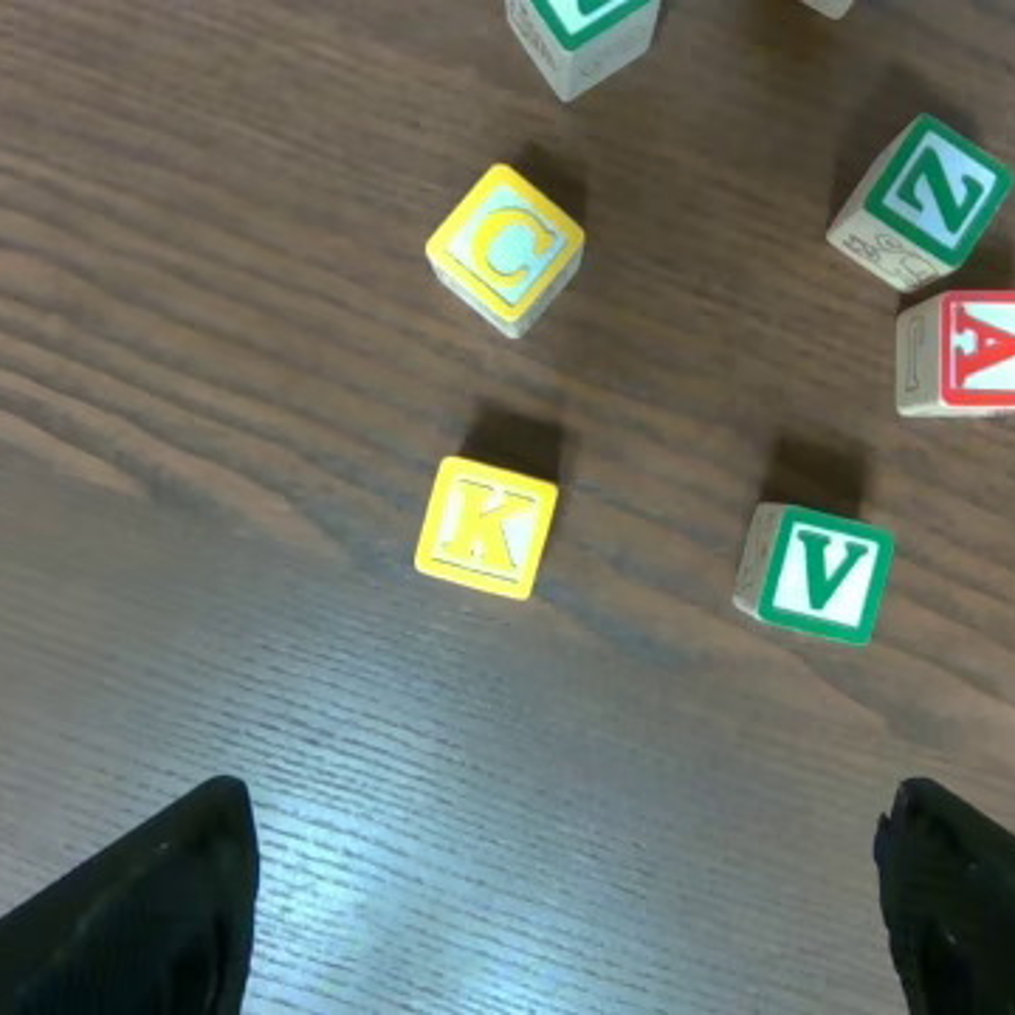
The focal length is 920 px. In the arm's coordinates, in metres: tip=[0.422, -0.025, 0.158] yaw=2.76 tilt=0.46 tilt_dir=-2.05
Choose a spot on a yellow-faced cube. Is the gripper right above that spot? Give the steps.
Yellow-faced cube: at (489, 517)
Going straight down, the gripper lands at: (529, 632)
Offset right in the image: about -0.011 m
Offset up in the image: about 0.032 m
Image right, in the arm's axes = (cos(yaw), sin(yaw)) = (cos(2.76), sin(2.76)) = (-0.928, 0.372)
Image up, in the arm's axes = (-sin(yaw), cos(yaw)) = (-0.372, -0.928)
Move = offset right * image right + offset up * image up = -0.011 * (-0.928, 0.372) + 0.032 * (-0.372, -0.928) = (-0.002, -0.034) m
New position = tip + move = (0.422, -0.025) + (-0.002, -0.034) = (0.420, -0.059) m
Length of the move = sqrt((-0.002)^2 + (-0.034)^2) = 0.034 m
Lined up (within 0.02 m)? 0.034 >= 0.02, so no
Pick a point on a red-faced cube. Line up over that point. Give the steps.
Red-faced cube: at (979, 336)
Going straight down, the gripper lands at: (529, 632)
Offset right in the image: about 0.112 m
Offset up in the image: about 0.079 m
Image right, in the arm's axes = (cos(yaw), sin(yaw)) = (cos(2.76), sin(2.76)) = (-0.928, 0.372)
Image up, in the arm's axes = (-sin(yaw), cos(yaw)) = (-0.372, -0.928)
Move = offset right * image right + offset up * image up = 0.112 * (-0.928, 0.372) + 0.079 * (-0.372, -0.928) = (-0.133, -0.032) m
New position = tip + move = (0.422, -0.025) + (-0.133, -0.032) = (0.289, -0.057) m
Length of the move = sqrt((-0.133)^2 + (-0.032)^2) = 0.137 m
Lined up before moving (within 0.02 m)? 0.137 >= 0.02, so no
